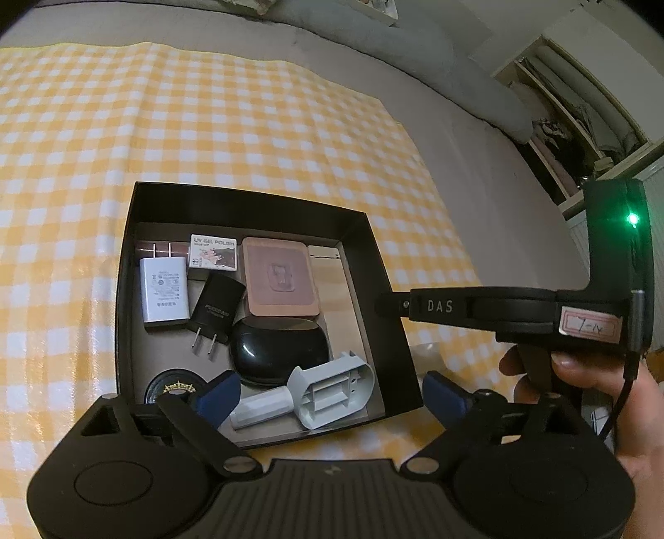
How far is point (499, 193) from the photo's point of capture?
72.9 cm

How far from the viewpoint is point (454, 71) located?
2.852 ft

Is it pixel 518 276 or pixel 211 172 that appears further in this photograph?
pixel 518 276

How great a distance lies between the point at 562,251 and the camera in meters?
0.836

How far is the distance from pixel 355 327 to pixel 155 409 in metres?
0.203

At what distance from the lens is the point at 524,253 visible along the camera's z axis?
64.3cm

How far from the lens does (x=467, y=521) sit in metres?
0.042

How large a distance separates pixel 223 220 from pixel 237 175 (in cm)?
9.6

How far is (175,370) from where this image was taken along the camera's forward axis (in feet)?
0.592

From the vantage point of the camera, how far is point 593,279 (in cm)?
10.7

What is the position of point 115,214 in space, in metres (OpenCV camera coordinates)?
(-0.188, -0.076, 0.216)

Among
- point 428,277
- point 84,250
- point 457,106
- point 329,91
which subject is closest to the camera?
point 84,250

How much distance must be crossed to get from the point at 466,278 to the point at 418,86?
80.0cm

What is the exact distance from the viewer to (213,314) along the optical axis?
20.7 cm

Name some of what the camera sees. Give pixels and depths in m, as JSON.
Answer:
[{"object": "black box", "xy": [248, 200], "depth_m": 0.223}, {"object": "UV gel polish carton", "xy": [212, 252], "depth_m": 0.227}, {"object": "round black lid", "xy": [174, 384], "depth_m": 0.174}, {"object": "black oval case", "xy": [279, 348], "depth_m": 0.213}, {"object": "white charger", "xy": [163, 290], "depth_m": 0.189}, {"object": "black charger", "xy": [216, 311], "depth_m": 0.209}]

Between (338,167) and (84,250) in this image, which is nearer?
(84,250)

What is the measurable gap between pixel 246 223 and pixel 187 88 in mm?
274

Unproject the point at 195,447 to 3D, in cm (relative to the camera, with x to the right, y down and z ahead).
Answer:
(-3.3, 3.6, 6.5)
